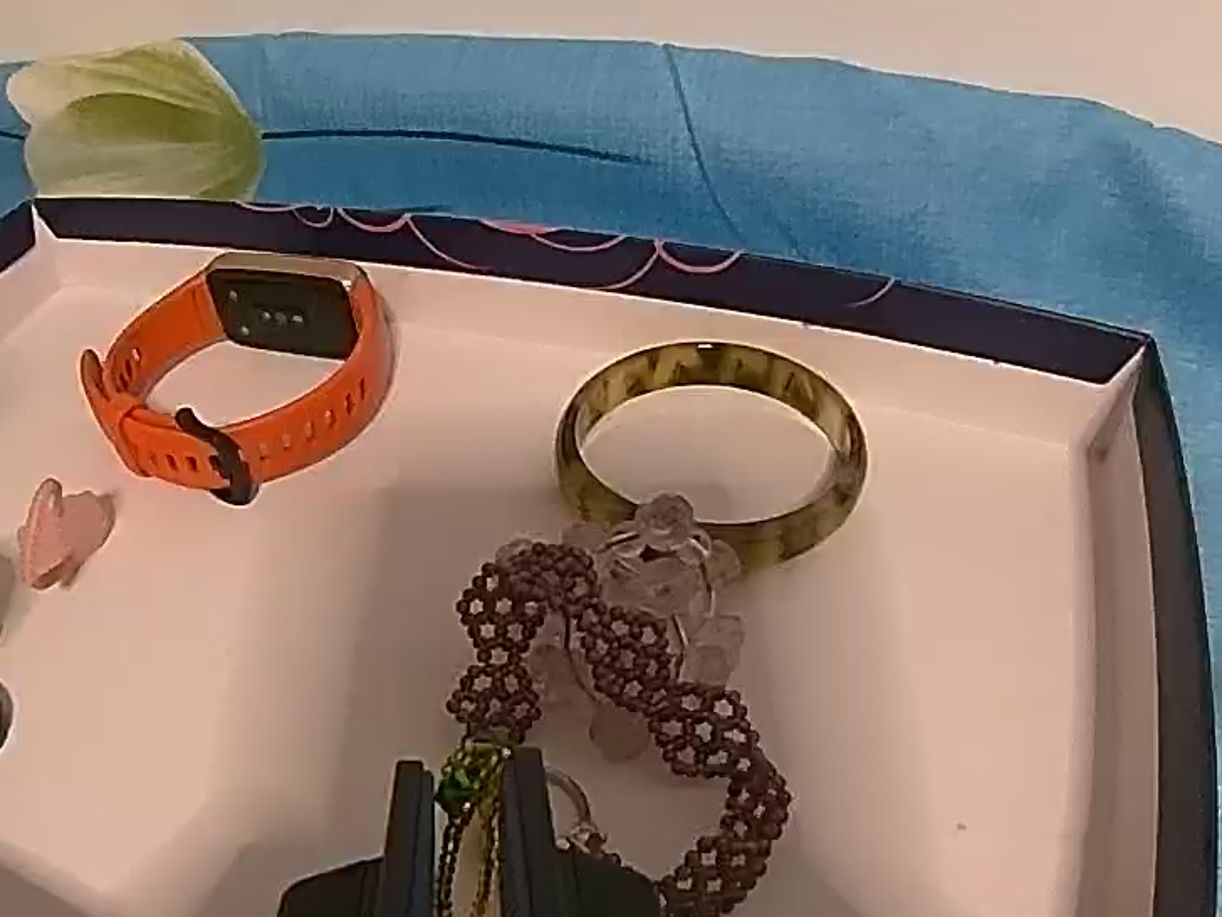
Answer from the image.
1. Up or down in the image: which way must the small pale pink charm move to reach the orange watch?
up
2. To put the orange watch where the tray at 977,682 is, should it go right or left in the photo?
right
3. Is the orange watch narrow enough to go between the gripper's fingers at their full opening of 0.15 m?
yes
